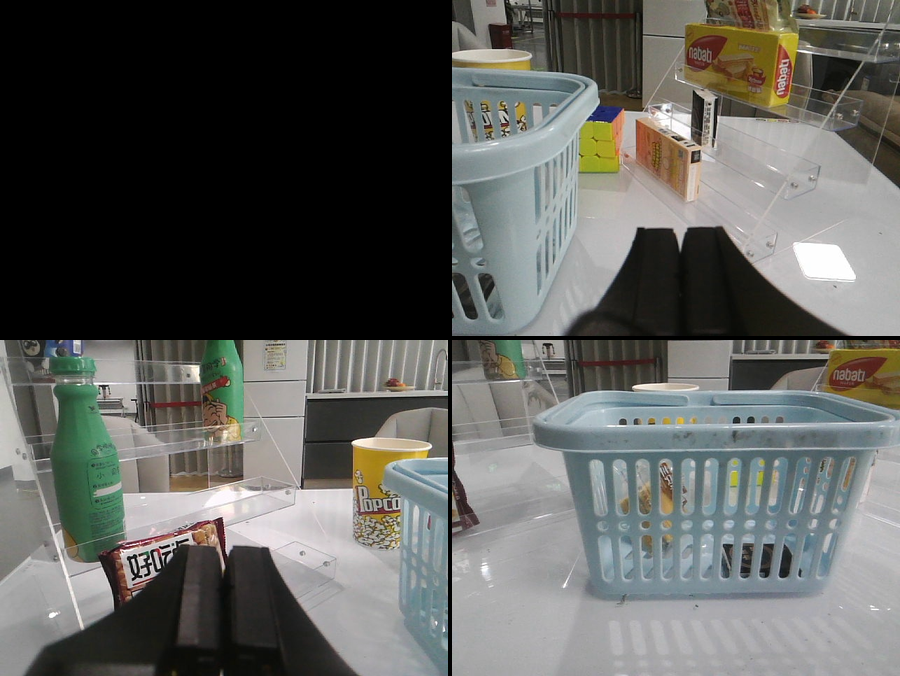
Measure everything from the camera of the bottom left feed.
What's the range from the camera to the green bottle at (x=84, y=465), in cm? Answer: 33.5cm
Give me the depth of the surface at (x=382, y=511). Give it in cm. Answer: 56.9cm
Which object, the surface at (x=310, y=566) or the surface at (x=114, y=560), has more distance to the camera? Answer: the surface at (x=310, y=566)
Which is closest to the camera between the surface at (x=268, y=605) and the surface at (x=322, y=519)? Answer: the surface at (x=268, y=605)
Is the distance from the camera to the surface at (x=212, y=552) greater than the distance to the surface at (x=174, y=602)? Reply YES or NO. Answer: YES
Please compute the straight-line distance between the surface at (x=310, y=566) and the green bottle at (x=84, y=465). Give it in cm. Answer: 37.3cm
